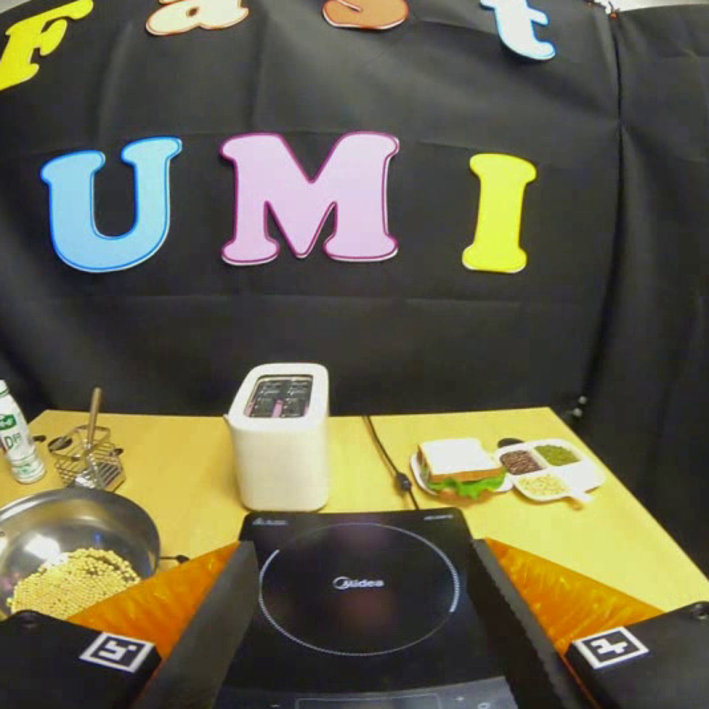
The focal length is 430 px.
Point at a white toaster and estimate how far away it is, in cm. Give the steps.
Pixel: (280, 434)
Opposite edges: (233, 437), (327, 437)
Span in the image = 327 - 233 = 94 px
Actual span ≈ 12.2 cm
Depth = focal length × actual span / span in the image = 430 × 12.2 / 94 = 55.8 cm
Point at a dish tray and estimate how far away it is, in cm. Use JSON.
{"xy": [552, 469], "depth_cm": 62.6}
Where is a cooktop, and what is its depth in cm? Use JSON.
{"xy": [360, 595], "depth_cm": 37.5}
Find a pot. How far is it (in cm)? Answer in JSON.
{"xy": [55, 542], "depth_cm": 40.9}
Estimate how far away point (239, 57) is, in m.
0.679
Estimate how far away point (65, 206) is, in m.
0.711
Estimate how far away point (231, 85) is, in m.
0.708
